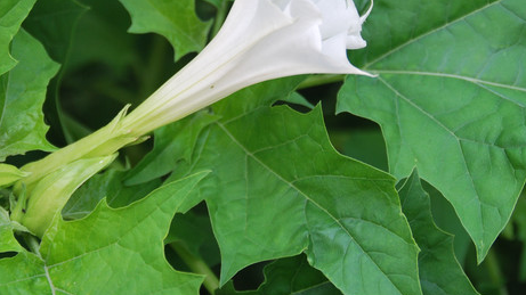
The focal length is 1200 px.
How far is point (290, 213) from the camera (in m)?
0.256
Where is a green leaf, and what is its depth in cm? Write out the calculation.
Position in the image: (18, 103)
Edges: (2, 160), (35, 39)
Size in the image = sqrt((35 - 2)^2 + (160 - 39)^2) = 125 px
Actual size ≈ 2.7 cm
Depth = focal length * actual size / size in the image = 1200 * 2.7 / 125 = 25.9 cm
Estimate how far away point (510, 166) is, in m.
0.260
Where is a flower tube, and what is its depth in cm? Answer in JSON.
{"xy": [264, 37], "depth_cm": 23.7}
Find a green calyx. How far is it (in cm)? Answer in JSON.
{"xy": [56, 174], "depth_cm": 24.6}
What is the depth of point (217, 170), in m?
0.266
